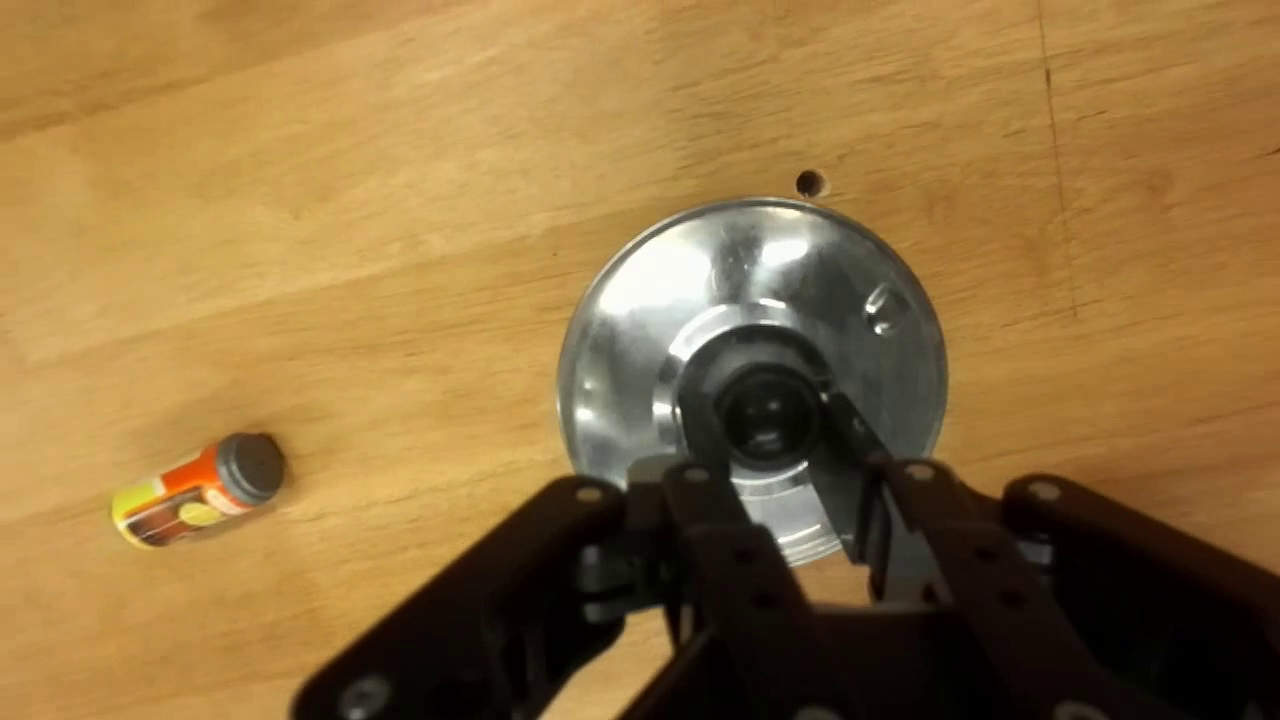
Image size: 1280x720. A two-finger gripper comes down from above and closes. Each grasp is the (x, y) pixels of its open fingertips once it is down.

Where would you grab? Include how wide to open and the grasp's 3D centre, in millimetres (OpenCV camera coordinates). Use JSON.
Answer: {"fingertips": [[179, 426], [249, 533]], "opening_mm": 49, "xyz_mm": [-166, 45, 285]}

